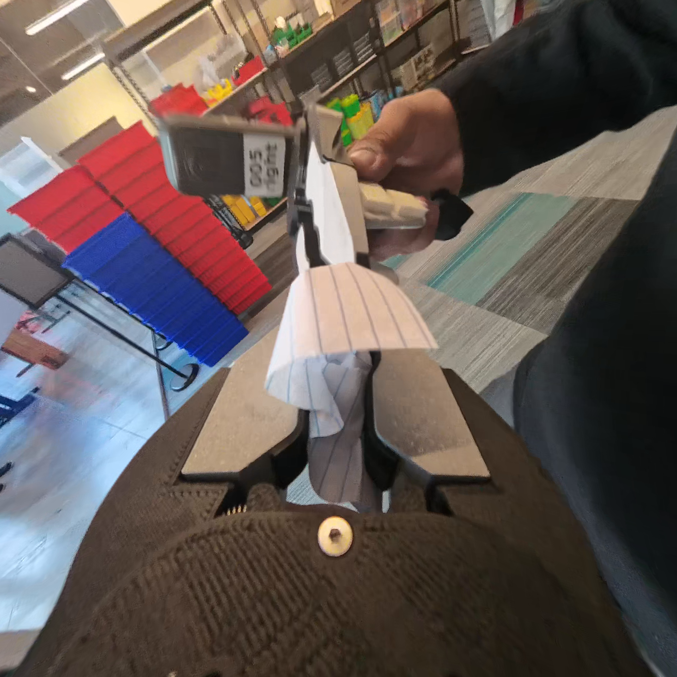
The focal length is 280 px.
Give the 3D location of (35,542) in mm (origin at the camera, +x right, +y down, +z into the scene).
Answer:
(-1922, 1292, 1802)

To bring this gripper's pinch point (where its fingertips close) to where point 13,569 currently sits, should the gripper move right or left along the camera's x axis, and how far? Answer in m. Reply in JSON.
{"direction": "left", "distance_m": 1.982}

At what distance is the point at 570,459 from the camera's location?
0.740 ft

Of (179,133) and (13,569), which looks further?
(13,569)

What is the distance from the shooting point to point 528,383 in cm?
33.8

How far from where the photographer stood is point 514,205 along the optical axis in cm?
176.0

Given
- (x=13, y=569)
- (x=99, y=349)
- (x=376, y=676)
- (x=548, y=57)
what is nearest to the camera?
(x=376, y=676)

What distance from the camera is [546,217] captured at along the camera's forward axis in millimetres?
1590

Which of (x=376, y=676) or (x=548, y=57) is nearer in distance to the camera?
(x=376, y=676)

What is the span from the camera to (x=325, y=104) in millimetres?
3331

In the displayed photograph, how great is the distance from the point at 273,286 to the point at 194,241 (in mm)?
707

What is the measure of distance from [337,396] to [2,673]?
1.183 m

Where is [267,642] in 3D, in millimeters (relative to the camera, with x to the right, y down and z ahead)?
(-10, 42, 39)

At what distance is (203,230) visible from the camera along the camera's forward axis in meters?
2.009

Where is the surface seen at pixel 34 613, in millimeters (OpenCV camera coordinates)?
(-1579, 1427, 1475)

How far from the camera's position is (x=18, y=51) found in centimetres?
244.7

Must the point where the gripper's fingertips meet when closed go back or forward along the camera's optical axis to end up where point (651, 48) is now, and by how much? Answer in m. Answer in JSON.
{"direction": "forward", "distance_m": 0.032}

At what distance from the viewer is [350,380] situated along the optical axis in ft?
0.282

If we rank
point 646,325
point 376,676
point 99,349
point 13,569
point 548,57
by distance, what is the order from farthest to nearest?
point 99,349 > point 13,569 > point 548,57 > point 646,325 > point 376,676

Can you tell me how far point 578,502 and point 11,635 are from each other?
1192 millimetres

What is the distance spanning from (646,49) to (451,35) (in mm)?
5594

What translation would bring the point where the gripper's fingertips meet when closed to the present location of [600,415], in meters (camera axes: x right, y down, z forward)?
(0.186, 0.070, 0.050)

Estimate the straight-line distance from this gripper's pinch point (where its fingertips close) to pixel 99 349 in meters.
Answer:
4.282

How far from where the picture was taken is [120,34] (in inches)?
88.85

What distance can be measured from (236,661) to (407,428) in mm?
52

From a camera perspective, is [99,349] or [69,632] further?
[99,349]

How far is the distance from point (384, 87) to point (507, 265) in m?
3.527
